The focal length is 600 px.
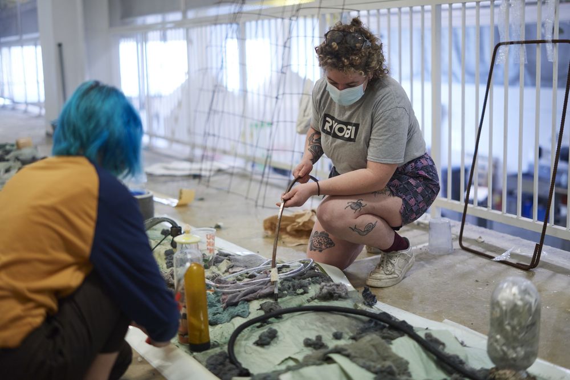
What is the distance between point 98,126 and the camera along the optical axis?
141 centimetres

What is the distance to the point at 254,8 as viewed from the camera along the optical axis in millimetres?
4598

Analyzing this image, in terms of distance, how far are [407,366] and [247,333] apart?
0.55m

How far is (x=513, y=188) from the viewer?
5.29 meters

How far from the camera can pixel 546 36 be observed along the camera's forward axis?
2.67 m

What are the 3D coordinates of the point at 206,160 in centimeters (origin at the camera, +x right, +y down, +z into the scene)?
(-70, -26, 539)

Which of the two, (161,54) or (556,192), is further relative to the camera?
(161,54)

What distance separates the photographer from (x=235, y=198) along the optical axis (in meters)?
4.19

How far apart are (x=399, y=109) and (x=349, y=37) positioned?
0.33 m

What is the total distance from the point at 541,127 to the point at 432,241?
3037 mm

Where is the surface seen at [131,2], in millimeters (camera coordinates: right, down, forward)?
(-1714, -2092, 6734)

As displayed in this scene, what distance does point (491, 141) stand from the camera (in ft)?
9.78

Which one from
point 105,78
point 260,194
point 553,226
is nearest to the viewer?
point 553,226

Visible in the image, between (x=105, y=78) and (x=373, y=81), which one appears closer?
(x=373, y=81)

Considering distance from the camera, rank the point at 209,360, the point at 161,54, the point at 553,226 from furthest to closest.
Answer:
the point at 161,54 → the point at 553,226 → the point at 209,360

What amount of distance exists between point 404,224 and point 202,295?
1050 mm

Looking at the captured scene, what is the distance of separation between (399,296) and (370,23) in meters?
1.92

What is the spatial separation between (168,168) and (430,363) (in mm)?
3771

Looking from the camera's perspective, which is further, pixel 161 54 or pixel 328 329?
pixel 161 54

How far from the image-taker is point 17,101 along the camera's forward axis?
869cm

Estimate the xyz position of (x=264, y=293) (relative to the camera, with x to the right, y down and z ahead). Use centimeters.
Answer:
(-7, 38, 223)

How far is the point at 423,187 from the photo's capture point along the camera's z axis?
8.14ft

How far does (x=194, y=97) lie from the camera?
18.2ft
